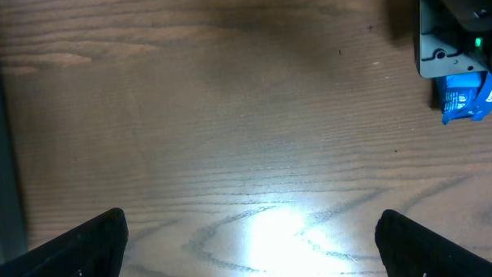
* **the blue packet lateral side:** right
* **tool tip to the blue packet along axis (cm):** 16
